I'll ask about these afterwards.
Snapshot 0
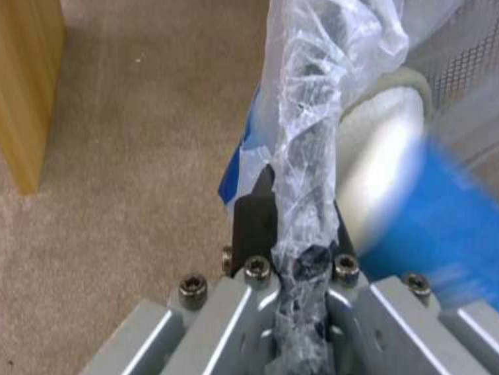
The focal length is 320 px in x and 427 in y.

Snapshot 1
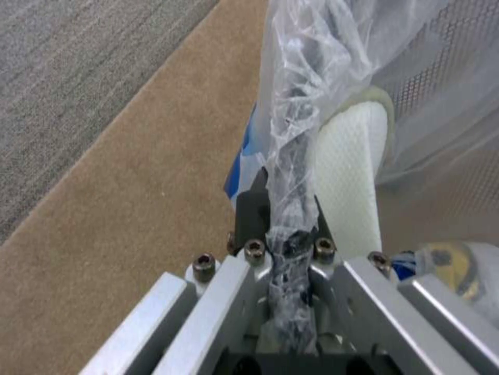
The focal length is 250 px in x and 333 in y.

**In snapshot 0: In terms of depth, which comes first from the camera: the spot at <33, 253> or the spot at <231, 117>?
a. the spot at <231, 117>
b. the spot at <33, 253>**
b. the spot at <33, 253>

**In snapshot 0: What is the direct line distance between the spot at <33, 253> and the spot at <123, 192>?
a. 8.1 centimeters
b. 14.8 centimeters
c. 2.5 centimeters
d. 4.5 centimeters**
b. 14.8 centimeters

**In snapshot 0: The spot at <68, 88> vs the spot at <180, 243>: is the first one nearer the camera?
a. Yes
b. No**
b. No

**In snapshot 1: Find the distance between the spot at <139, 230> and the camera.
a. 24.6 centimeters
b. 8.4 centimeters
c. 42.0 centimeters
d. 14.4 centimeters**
c. 42.0 centimeters

